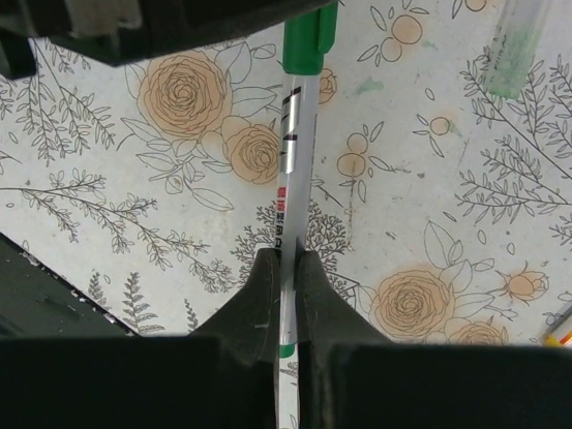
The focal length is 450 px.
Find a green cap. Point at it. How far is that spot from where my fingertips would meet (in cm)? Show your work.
Where the fingertips would meet: pixel (291, 260), depth ~ 14.9 cm
Green cap: pixel (309, 30), depth ~ 11.1 cm
Forward = object depth - fingertip depth = 11.1 - 14.9 = -3.8 cm
Right of the fingertips ~ 0.5 cm
Down from the fingertips ~ -6.2 cm
Total distance = sqrt(forward**2 + right**2 + down**2) = sqrt((-3.8)**2 + 0.5**2 + (-6.2)**2) = 7.3 cm
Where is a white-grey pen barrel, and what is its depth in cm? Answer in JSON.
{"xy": [303, 86], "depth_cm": 11.7}
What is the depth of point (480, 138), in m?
0.196
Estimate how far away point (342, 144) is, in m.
0.199
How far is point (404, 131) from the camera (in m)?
0.196
